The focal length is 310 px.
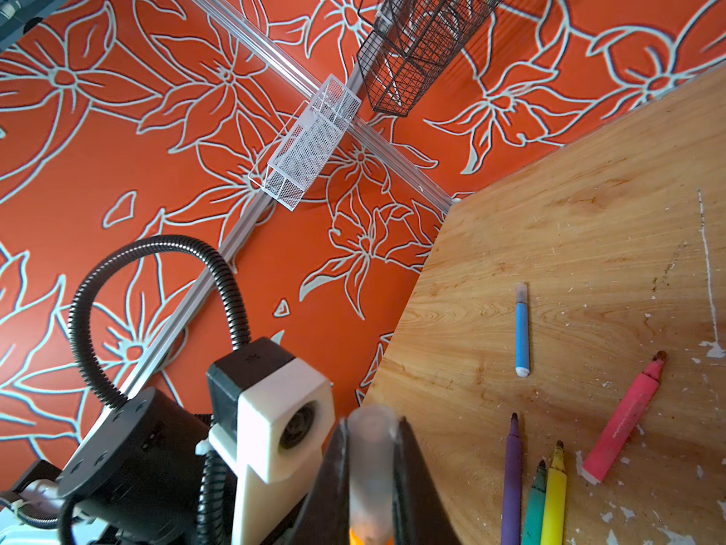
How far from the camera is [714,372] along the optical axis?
0.23m

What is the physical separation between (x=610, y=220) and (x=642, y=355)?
0.588 ft

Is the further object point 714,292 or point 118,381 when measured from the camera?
point 118,381

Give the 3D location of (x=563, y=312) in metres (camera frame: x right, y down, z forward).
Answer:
(0.251, 0.046, 0.374)

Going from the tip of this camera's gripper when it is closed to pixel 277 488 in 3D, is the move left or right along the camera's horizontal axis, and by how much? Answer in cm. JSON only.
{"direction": "left", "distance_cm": 3.9}

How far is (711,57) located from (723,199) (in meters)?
0.25

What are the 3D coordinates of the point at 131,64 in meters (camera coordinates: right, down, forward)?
(-0.494, -0.418, 0.657)

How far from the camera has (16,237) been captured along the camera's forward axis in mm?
562

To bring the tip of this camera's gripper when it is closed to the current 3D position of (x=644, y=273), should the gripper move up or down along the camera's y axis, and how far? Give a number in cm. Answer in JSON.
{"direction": "up", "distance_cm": 4.7}

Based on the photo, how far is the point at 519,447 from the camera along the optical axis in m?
0.33

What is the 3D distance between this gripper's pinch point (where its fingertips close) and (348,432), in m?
0.01

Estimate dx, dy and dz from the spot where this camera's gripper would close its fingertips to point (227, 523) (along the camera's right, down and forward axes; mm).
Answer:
(-65, 61, 51)

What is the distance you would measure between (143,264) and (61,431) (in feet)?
0.97

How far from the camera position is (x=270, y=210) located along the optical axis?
2.385 ft

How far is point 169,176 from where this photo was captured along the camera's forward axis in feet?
2.16

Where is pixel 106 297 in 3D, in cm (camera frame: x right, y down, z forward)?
(-48.7, 4.3, 59.9)

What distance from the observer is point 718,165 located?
0.994ft

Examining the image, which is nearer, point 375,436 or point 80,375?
point 375,436

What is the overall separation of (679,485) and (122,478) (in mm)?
359

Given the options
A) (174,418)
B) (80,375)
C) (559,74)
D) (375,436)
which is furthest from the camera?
(80,375)

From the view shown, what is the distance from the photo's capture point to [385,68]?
0.64m

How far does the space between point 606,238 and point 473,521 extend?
352 millimetres

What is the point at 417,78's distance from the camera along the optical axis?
59.8 cm

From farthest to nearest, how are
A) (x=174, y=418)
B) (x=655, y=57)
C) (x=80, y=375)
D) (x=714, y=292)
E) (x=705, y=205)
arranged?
(x=80, y=375), (x=655, y=57), (x=705, y=205), (x=714, y=292), (x=174, y=418)

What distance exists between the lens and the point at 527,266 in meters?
0.47

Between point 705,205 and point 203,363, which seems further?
point 203,363

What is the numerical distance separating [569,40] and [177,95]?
0.77 meters
